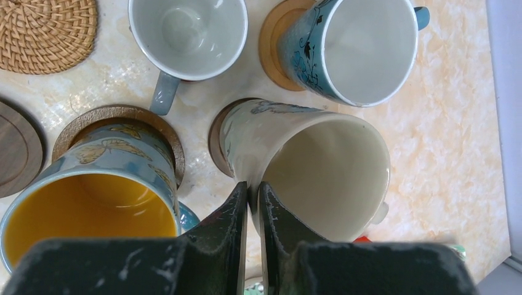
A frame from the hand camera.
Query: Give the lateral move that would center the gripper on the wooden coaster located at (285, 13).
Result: Right 2.8 centimetres
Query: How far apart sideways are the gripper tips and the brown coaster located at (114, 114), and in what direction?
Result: Left 12.4 centimetres
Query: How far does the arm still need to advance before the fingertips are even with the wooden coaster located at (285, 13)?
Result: 18.4 centimetres
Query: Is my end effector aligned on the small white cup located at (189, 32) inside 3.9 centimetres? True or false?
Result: False
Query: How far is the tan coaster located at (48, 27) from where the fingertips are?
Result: 20.1 centimetres
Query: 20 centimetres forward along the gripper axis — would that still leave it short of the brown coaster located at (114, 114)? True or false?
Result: False
